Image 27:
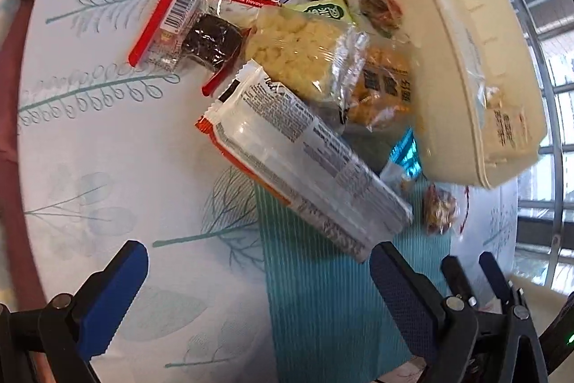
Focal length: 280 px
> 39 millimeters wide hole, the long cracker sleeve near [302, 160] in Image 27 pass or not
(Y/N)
N.
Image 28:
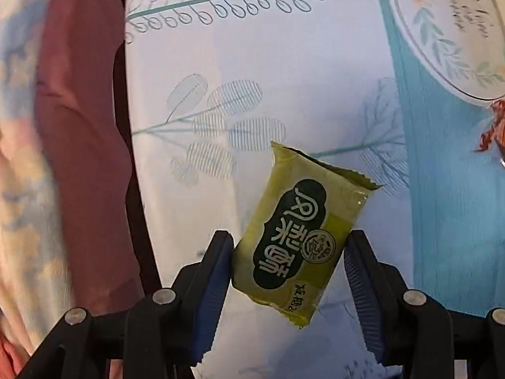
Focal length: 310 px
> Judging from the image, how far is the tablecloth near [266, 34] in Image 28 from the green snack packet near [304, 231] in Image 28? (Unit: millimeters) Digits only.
161
